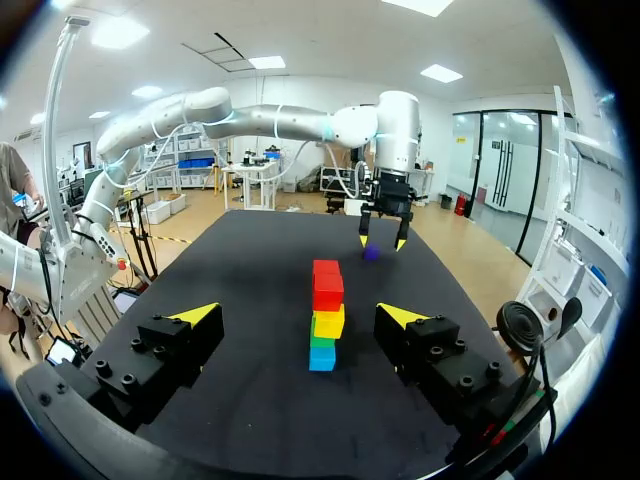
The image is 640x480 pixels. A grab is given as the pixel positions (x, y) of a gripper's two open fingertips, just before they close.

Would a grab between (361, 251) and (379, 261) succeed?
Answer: Yes

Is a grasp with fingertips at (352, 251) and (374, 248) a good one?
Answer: No

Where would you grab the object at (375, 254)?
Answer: [[358, 258], [381, 254]]

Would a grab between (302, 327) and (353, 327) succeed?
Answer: No

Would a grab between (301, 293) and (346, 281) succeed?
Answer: Yes

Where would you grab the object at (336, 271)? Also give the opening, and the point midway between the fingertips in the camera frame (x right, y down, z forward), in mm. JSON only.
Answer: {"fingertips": [[303, 296], [347, 297]], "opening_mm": 52, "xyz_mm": [22, 75, 240]}

